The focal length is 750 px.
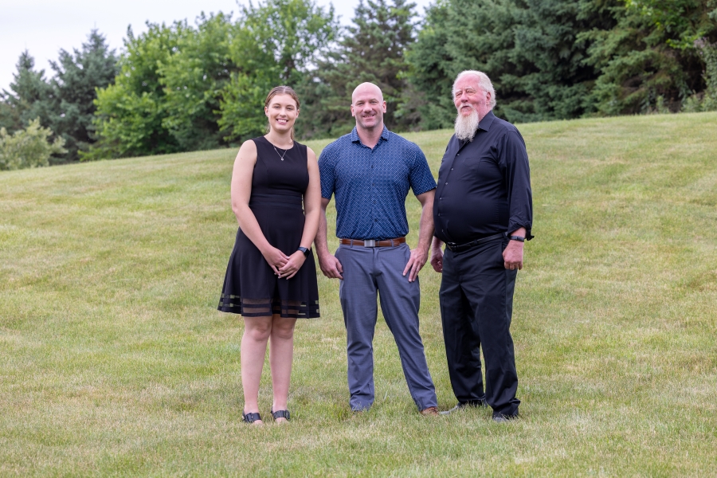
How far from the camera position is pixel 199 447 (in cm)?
454

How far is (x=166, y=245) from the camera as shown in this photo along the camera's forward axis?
12586 mm

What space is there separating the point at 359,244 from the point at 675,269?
6.47 m

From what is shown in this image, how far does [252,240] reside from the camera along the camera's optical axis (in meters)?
4.98

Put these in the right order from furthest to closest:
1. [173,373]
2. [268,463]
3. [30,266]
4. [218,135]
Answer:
[218,135]
[30,266]
[173,373]
[268,463]

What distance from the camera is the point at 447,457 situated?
4.19 m

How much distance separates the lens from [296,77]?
2003 inches

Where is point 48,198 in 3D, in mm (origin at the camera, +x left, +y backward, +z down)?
(6779, -16375, -881)

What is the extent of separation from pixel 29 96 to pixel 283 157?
2408 inches

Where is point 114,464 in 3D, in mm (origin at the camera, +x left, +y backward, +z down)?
(1380, -4227, 1277)

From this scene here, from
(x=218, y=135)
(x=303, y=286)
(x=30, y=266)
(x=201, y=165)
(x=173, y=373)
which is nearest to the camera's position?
(x=303, y=286)

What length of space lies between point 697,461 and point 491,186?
6.89 ft

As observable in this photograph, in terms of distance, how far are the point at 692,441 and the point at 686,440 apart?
4 centimetres

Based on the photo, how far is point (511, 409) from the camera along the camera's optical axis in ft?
16.7

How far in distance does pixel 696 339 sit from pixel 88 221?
10.9m

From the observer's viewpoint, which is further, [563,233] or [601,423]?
[563,233]

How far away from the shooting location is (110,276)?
11133mm

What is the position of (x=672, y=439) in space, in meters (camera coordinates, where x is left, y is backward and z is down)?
(-1.86, -4.43, 1.19)

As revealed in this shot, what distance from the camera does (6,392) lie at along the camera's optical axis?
6.11 meters

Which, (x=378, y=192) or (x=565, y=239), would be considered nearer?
(x=378, y=192)

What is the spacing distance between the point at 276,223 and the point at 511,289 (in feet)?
5.44

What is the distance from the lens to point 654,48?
31422mm

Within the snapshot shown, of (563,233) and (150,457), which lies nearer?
(150,457)
